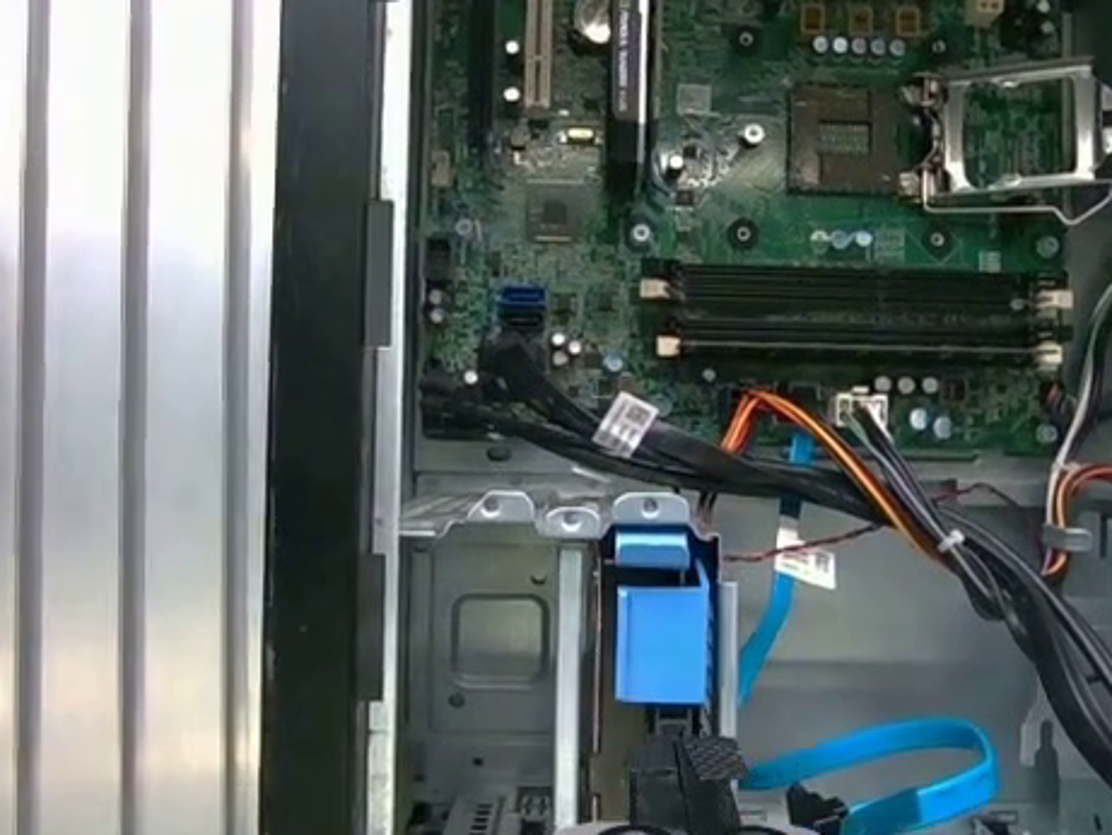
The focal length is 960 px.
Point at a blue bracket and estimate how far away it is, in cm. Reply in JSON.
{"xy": [662, 619], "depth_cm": 21.8}
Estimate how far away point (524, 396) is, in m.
0.31
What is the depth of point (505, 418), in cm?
30.5
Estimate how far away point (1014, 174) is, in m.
0.35
